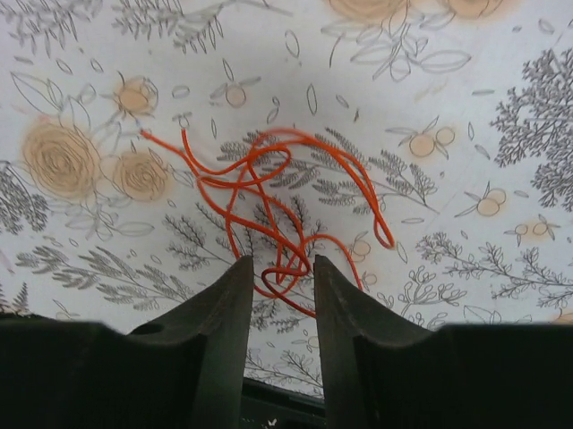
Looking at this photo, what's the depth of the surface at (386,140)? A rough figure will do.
16 cm

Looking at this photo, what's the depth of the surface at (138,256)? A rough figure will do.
20 cm

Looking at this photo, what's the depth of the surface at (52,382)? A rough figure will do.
3 cm

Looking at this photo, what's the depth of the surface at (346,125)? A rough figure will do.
16 cm

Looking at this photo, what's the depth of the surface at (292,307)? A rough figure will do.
21 cm

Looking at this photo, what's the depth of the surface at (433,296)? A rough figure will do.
20 cm

